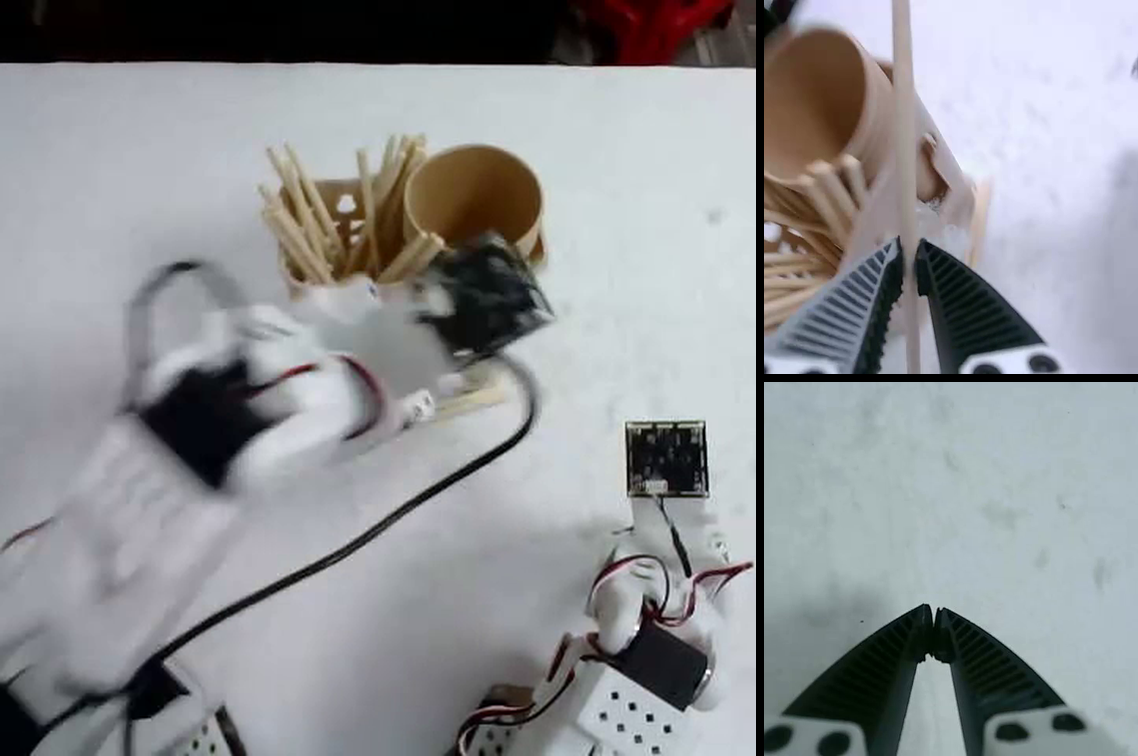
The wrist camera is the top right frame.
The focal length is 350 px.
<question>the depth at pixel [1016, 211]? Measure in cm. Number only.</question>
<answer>30.0</answer>
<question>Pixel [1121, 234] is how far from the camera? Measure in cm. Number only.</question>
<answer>28.0</answer>
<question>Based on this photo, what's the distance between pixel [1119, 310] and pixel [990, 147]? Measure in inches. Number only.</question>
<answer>6.2</answer>
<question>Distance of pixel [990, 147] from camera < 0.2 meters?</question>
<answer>no</answer>
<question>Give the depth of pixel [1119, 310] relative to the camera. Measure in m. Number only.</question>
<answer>0.268</answer>
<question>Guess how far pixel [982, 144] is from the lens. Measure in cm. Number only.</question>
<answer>31.7</answer>
